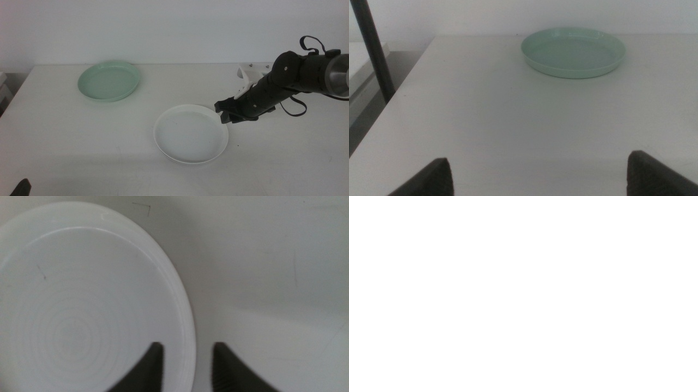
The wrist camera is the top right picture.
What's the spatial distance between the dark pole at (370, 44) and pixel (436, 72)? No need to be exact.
approximately 12 cm
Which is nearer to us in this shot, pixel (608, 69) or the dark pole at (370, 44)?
the dark pole at (370, 44)
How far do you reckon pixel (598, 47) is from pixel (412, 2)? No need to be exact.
approximately 39 cm
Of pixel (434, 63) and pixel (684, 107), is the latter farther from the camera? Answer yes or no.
no
